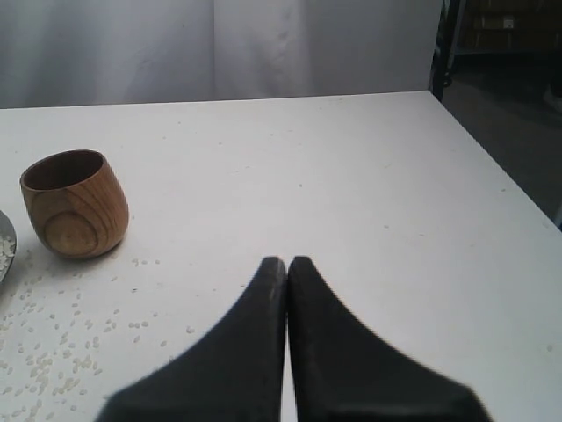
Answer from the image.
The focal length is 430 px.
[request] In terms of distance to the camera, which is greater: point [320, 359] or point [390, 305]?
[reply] point [390, 305]
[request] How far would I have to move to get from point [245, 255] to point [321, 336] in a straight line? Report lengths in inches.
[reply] 13.0
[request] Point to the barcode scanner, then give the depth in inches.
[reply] No barcode scanner in view.
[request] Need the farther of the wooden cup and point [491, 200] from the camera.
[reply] point [491, 200]
